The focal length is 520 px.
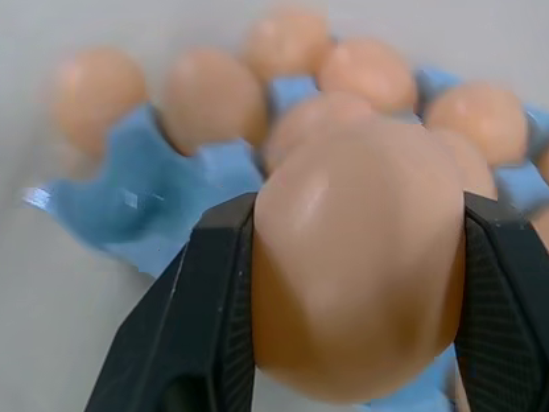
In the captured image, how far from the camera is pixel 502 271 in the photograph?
0.218 feet

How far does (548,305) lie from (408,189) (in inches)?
1.01

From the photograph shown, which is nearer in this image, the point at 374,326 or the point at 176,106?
the point at 374,326

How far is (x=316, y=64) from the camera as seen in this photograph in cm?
22.9

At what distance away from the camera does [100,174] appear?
0.196 meters

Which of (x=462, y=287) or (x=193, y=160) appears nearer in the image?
(x=462, y=287)

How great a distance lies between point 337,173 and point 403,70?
15.3 centimetres

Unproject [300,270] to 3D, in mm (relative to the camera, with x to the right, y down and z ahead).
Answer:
(4, 9, 78)

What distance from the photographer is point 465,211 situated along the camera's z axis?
0.083 m

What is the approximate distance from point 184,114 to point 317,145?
127mm

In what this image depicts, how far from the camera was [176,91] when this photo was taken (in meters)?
0.206

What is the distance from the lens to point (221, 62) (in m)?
0.206

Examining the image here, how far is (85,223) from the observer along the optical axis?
7.07 inches

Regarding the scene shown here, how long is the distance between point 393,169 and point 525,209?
0.388ft

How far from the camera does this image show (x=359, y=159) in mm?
81

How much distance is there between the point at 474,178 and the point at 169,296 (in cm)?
13.9

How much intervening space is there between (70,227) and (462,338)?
13.1 centimetres

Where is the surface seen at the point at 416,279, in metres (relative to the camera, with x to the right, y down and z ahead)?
(0.021, 0.011, 0.077)

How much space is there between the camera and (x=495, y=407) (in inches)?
2.70

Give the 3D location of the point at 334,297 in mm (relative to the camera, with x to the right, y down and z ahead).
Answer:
(9, 13, 77)

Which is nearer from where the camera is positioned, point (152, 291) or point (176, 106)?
point (152, 291)
